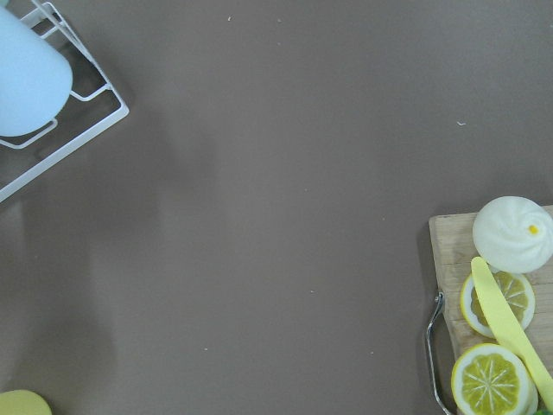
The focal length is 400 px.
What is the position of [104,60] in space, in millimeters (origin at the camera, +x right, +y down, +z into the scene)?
(-163, -140, 378)

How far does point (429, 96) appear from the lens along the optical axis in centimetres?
36.5

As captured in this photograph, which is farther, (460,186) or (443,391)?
(460,186)

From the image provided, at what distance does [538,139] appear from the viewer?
357mm

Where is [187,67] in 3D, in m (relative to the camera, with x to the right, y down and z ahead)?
(-0.083, -0.132, 0.375)

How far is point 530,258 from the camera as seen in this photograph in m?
0.293

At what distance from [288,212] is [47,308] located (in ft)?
0.733

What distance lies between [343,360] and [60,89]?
296 mm

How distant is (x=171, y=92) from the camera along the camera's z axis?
371 millimetres

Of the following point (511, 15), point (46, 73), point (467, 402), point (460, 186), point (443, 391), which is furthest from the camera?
point (511, 15)

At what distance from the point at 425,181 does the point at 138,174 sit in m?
0.255

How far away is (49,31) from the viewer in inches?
14.56

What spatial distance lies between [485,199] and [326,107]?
16.1 cm

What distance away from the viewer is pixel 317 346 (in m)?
0.335

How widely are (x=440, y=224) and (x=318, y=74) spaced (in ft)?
0.563

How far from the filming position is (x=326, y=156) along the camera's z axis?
35.9 centimetres

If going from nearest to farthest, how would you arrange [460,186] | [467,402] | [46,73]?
[46,73] → [467,402] → [460,186]

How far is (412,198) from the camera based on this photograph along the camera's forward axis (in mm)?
352

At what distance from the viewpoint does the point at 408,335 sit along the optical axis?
0.334 metres

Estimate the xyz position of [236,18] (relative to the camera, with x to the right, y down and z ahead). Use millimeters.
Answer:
(-39, -181, 381)

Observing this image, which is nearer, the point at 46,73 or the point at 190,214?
the point at 46,73

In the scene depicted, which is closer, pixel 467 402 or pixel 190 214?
pixel 467 402

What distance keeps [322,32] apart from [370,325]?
0.269m
